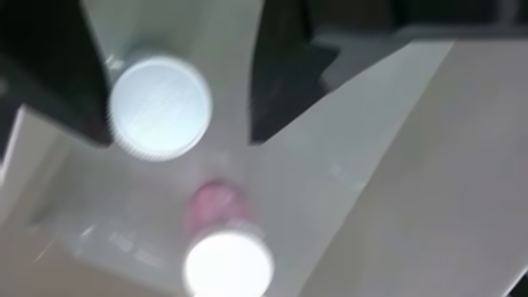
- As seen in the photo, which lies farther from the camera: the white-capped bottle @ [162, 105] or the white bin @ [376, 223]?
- the white bin
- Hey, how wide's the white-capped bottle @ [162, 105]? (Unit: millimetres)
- 25 millimeters
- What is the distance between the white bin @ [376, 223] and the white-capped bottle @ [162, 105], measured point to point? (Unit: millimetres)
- 103 millimeters
